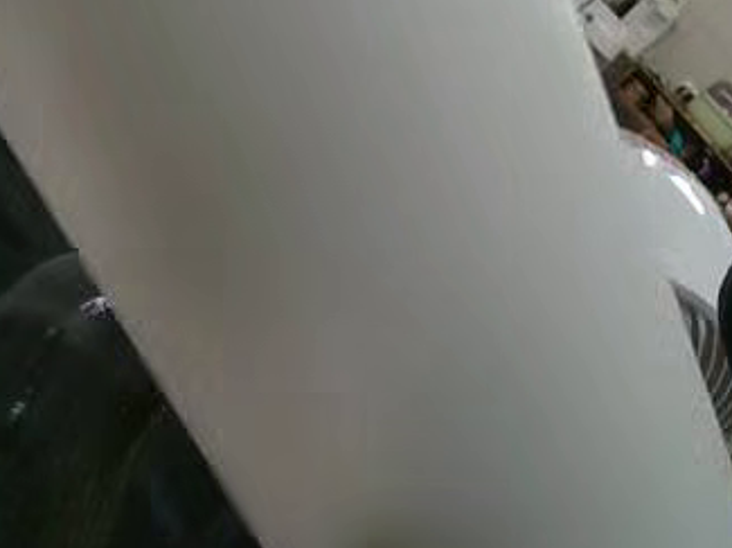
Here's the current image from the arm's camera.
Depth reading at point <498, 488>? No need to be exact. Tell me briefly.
The estimated depth of point <498, 488> from the camera is 6 centimeters.
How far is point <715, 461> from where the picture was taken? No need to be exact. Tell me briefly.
The range from the camera to point <715, 461> is 7 centimeters.
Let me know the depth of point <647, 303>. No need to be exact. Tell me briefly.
The depth of point <647, 303> is 7 centimeters.
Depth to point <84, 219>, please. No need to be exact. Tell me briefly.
The estimated depth of point <84, 219> from the camera is 6 centimeters.
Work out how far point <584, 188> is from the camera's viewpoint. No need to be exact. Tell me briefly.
Point <584, 188> sits 6 centimeters from the camera.
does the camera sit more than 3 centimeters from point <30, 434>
Yes
